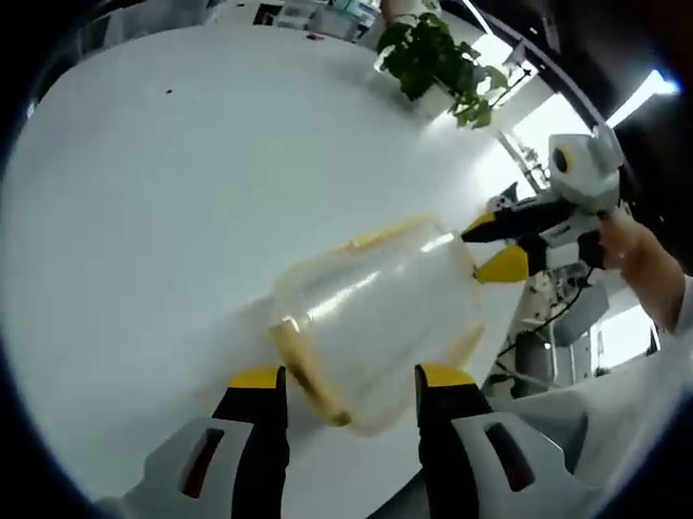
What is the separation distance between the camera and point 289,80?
1.032 ft

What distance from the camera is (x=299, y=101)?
0.974ft

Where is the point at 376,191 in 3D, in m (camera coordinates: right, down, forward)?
(0.031, -0.088, 0.285)

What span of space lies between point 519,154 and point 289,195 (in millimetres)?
3939

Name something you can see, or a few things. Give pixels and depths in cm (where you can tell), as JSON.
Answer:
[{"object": "clear plastic food container", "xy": [374, 314]}, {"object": "white table", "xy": [162, 216], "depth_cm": 14.6}]

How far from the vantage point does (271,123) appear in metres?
0.247

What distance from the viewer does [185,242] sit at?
0.152m

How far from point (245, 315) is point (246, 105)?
0.914ft

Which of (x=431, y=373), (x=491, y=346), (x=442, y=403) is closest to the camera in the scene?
(x=442, y=403)

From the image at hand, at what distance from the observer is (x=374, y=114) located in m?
0.388

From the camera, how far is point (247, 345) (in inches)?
5.88

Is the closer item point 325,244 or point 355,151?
point 325,244

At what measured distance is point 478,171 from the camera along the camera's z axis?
0.564 m

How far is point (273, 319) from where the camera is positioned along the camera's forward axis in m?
0.167

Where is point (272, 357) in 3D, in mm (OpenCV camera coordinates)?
(-60, 73, 155)

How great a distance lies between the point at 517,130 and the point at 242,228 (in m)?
5.561

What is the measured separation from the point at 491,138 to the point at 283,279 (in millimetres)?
1496

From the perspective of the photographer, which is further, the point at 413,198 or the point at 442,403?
the point at 413,198
